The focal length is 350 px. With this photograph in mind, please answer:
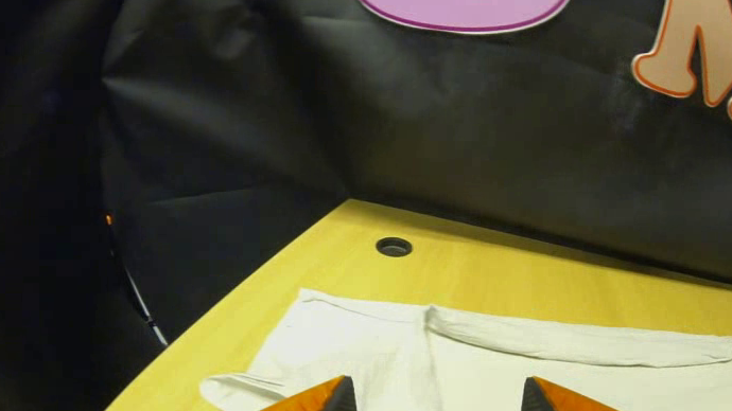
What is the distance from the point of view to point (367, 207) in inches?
24.37

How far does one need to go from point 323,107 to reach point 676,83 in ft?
1.585

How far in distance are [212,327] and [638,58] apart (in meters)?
0.591

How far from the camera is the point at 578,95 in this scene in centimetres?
33.0

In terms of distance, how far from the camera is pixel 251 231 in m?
0.596

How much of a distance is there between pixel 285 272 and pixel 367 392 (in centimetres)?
22.2

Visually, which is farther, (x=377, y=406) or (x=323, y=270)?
(x=323, y=270)

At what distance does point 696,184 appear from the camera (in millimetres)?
309

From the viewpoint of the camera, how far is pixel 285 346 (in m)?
0.298

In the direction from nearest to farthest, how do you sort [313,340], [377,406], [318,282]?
1. [377,406]
2. [313,340]
3. [318,282]

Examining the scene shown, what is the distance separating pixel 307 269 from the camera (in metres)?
0.434

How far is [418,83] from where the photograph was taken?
1.329ft

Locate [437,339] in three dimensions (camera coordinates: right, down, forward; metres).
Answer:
(0.066, 0.149, 0.303)

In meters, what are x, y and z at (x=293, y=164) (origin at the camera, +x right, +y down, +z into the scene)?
(-0.124, -0.079, 0.563)

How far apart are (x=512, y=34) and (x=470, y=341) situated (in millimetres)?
388

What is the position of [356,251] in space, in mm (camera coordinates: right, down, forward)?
(-14, 73, 477)

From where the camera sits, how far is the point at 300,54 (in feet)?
1.441

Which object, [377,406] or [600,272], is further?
[600,272]

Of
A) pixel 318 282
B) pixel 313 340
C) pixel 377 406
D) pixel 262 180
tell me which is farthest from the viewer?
pixel 262 180

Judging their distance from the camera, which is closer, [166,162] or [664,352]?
[664,352]

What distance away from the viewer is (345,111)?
47.3 centimetres

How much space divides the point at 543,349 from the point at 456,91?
352 millimetres

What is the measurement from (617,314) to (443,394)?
0.278m
